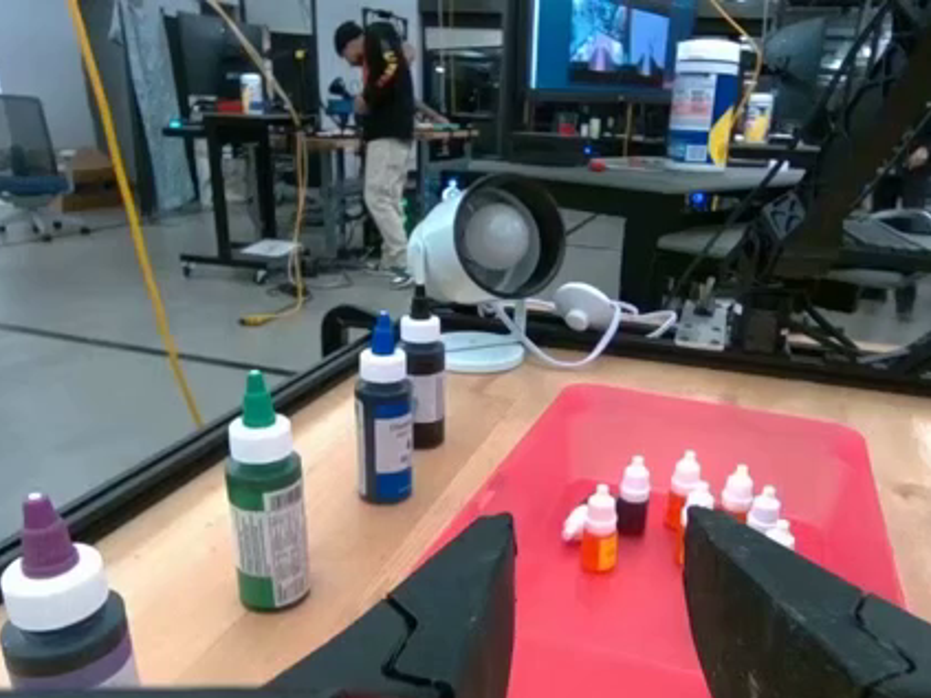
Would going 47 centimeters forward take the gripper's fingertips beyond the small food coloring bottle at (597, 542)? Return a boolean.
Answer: true
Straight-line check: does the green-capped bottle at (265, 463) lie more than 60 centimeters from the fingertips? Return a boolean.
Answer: false
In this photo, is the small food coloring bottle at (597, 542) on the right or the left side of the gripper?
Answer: right
